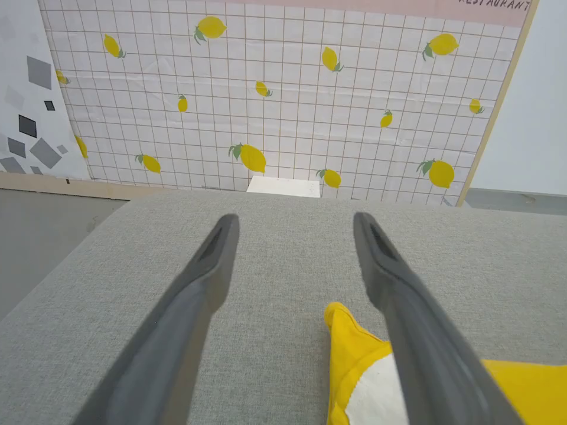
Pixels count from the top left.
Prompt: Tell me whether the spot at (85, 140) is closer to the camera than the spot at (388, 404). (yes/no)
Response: no

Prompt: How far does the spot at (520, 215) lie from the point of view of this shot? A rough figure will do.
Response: approximately 41cm

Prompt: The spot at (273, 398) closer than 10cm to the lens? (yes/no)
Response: no

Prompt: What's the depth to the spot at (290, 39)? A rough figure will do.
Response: approximately 72cm

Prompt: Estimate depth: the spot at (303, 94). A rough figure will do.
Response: approximately 79cm

